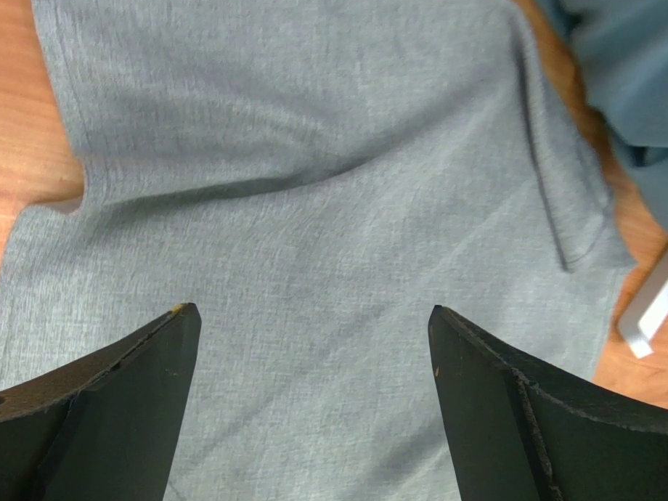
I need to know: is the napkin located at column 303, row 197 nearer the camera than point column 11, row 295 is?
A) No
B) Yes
A
